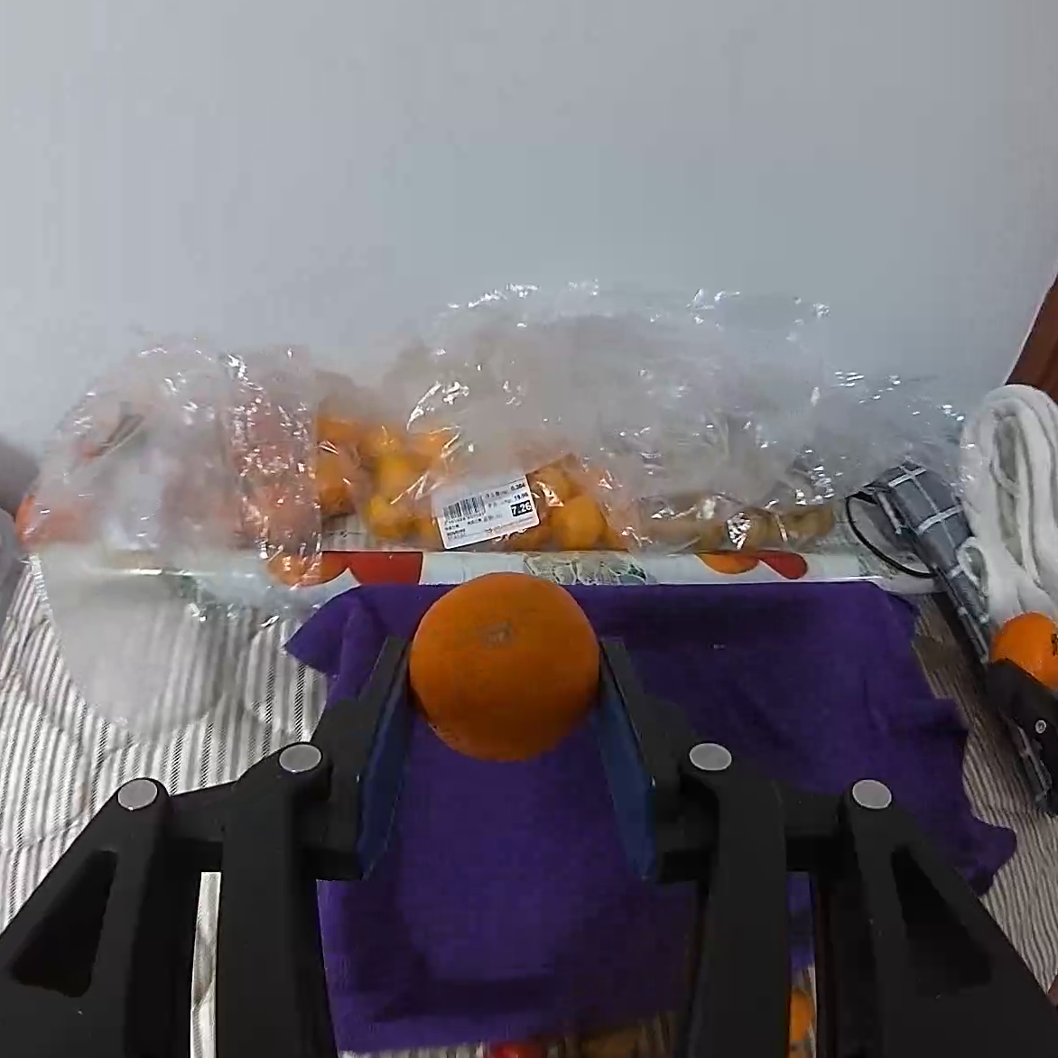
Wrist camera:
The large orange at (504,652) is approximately 37 mm in width.
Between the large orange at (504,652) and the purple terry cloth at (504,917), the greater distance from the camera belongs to the purple terry cloth.
